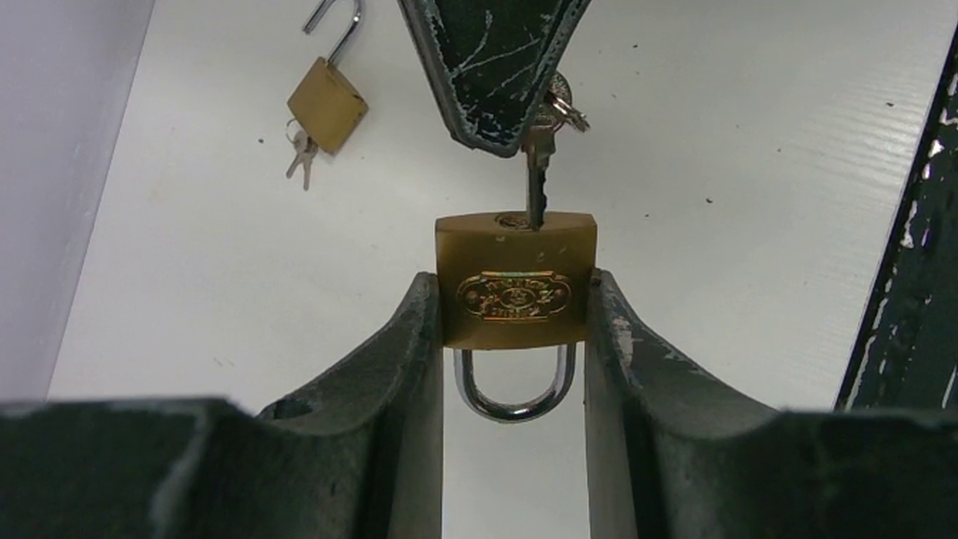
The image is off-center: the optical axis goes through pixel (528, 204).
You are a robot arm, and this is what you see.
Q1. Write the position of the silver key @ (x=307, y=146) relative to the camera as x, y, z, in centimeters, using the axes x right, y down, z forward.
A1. (-18.3, -4.9, 51.0)

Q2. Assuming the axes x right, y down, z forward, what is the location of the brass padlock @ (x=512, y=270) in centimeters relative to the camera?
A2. (-0.4, 1.5, 13.8)

